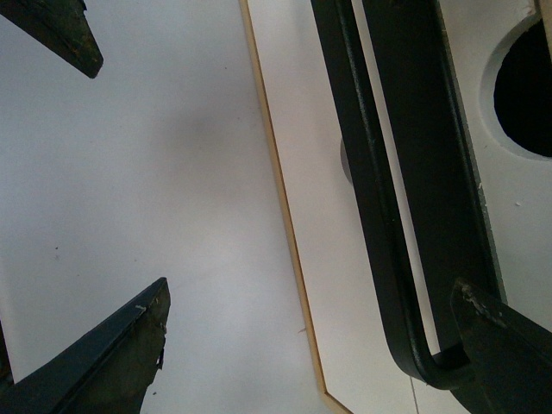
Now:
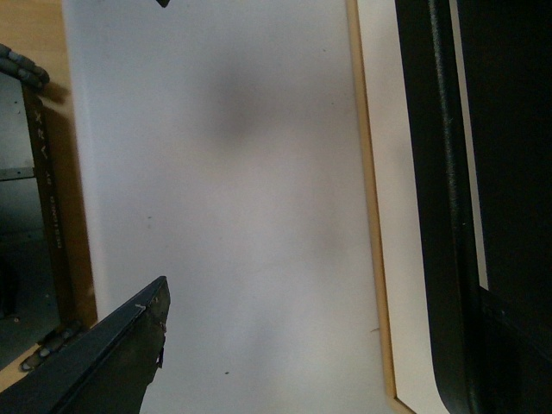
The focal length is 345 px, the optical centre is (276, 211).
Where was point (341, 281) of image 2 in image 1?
[263, 288]
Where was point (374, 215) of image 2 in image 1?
[288, 220]
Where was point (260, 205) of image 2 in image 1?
[174, 223]
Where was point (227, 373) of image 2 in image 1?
[155, 393]
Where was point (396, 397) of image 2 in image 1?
[326, 391]
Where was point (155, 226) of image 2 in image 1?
[64, 256]
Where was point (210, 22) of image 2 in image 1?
[105, 47]
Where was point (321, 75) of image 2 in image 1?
[224, 91]
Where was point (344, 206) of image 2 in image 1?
[259, 215]
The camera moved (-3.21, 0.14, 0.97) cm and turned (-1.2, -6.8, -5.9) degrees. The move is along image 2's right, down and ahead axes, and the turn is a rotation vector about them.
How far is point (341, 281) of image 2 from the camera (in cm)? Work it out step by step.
Same point in image 1: (263, 288)
Lens distortion: small
With the camera's turn undone = (263, 288) rotated by (1.2, 6.8, 5.9) degrees = (296, 281)
Shift in x = 296 - 341 = -45 px
Pixels from centre = 296 - 276 = 20 px
Depth = (focal length * move right - pixels from centre * move ahead) / shift = (345 * (-3.21) - 20 * 0.97) / (-45) = (-1107.45 - 19.4) / (-45) = -1126.85 / (-45) = 25.0 cm
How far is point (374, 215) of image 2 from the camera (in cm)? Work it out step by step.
Same point in image 1: (288, 220)
Lens distortion: small
With the camera's turn undone = (288, 220) rotated by (1.2, 6.8, 5.9) degrees = (329, 216)
Shift in x = 329 - 374 = -45 px
Pixels from centre = 329 - 276 = 53 px
Depth = (focal length * move right - pixels from centre * move ahead) / shift = (345 * (-3.21) - 53 * 0.97) / (-45) = (-1107.45 - 51.41) / (-45) = -1158.86 / (-45) = 25.8 cm
